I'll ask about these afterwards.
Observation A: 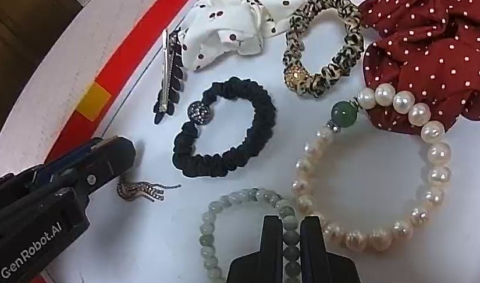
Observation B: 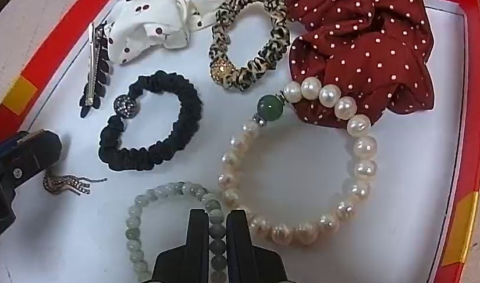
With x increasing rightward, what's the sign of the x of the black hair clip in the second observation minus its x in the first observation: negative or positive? negative
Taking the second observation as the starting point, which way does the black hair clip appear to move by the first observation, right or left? right
